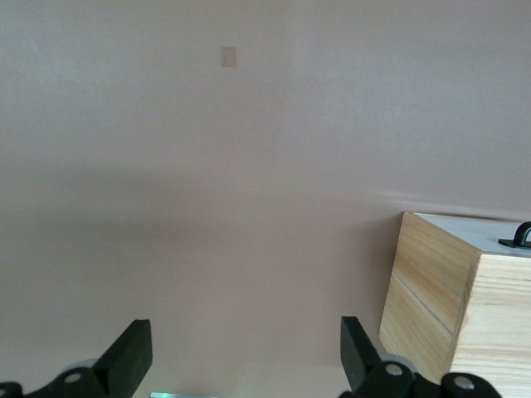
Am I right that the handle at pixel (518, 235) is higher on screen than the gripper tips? Yes.
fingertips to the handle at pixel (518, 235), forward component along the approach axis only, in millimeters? About 259 mm along the axis.
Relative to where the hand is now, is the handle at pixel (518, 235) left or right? For the handle at pixel (518, 235), it's right.
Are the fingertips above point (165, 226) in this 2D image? No.
